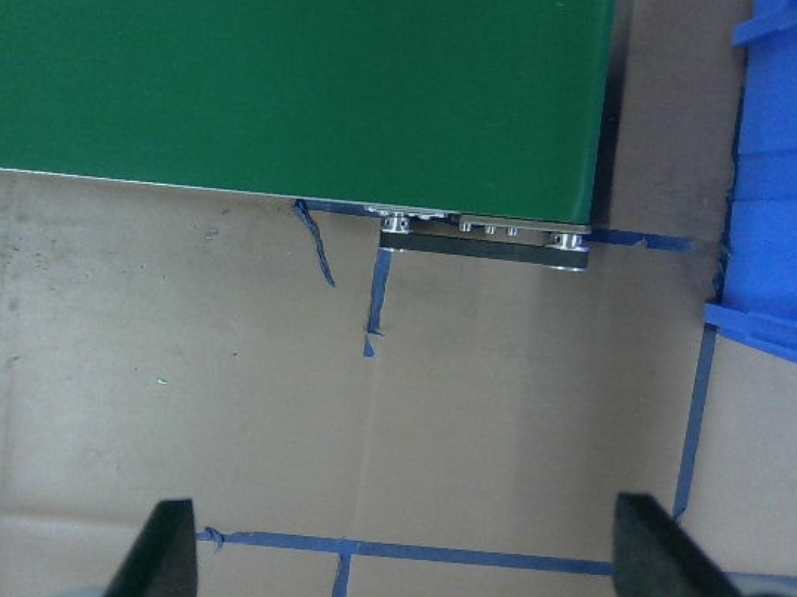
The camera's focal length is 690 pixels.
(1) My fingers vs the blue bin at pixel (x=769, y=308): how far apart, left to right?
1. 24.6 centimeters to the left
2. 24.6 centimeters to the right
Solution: 2
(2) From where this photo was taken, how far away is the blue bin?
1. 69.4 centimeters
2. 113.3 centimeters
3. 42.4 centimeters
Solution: 3
